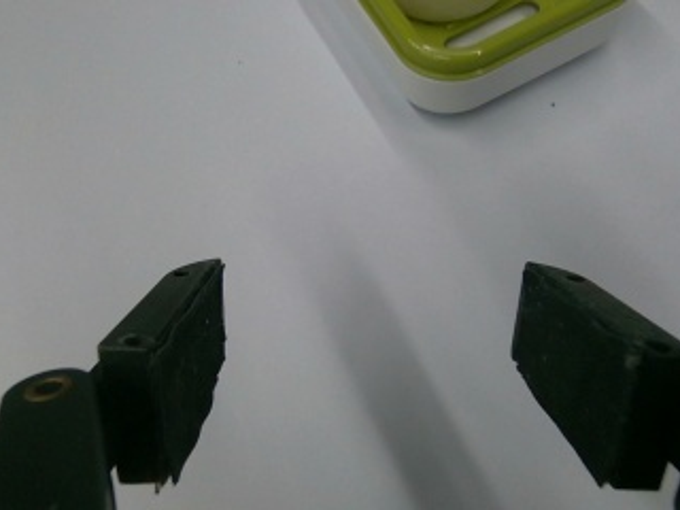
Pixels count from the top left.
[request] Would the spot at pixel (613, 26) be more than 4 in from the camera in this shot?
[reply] Yep
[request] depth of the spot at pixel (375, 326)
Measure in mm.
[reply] Around 163 mm
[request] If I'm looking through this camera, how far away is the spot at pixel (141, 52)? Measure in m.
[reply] Around 0.224 m
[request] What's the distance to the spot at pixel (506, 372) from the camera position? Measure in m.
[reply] Around 0.152 m
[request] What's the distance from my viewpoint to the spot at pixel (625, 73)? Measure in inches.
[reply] Around 7.1 in
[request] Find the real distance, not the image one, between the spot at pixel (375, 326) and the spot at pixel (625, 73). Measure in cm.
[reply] Around 13.8 cm
